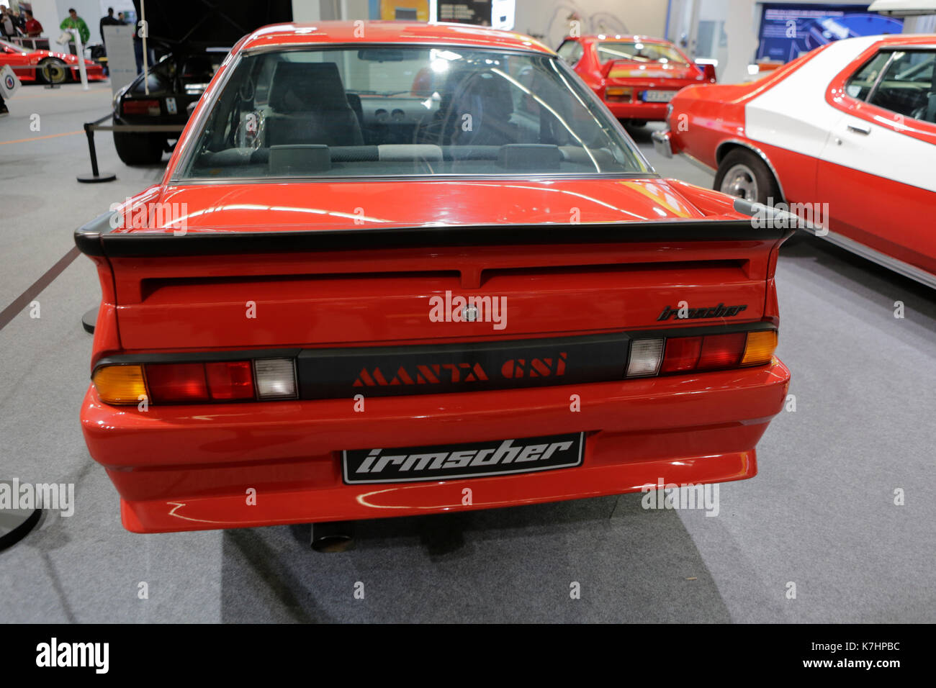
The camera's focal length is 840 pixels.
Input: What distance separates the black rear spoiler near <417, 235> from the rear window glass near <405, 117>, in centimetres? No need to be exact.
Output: 118cm
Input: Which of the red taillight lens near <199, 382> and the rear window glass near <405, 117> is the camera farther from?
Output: The rear window glass
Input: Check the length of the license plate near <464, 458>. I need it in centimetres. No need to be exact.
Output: 54cm
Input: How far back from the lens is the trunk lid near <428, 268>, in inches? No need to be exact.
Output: 67in
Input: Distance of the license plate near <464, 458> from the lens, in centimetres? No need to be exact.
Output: 187cm
